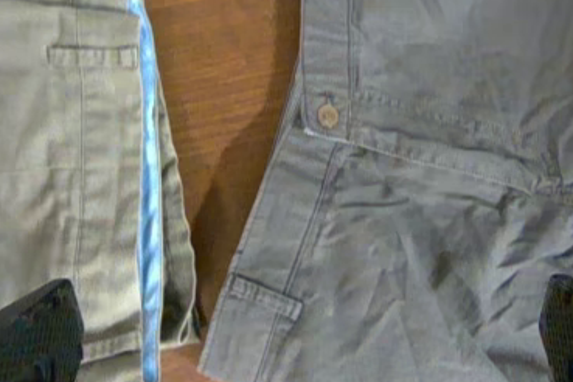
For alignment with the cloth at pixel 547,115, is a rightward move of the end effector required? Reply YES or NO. YES
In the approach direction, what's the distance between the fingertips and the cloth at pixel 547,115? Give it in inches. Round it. 11 in or so.
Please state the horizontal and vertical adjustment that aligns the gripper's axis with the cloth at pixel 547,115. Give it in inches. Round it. The gripper should go 7 in right and 3 in down.
